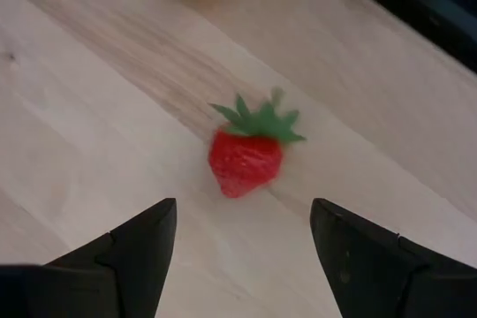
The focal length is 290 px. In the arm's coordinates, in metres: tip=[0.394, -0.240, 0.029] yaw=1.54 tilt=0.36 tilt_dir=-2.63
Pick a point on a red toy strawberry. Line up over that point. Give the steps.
Red toy strawberry: at (243, 161)
Where the gripper would land: (252, 200)
Error right in the image ≈ -0.002 m
Error up in the image ≈ 0.019 m
Image right, in the arm's axes = (cos(yaw), sin(yaw)) = (cos(1.54), sin(1.54)) = (0.031, 1.000)
Image up, in the arm's axes = (-sin(yaw), cos(yaw)) = (-1.000, 0.031)
Move = error right · image right + error up · image up = -0.002 · (0.031, 1.000) + 0.019 · (-1.000, 0.031) = (-0.019, -0.001) m
New position = tip + move = (0.394, -0.240) + (-0.019, -0.001) = (0.375, -0.241) m
Distance to move = √((-0.019)² + (-0.001)²) = 0.019 m
Lined up before the move (within 0.02 m)? 0.019 < 0.02, so yes
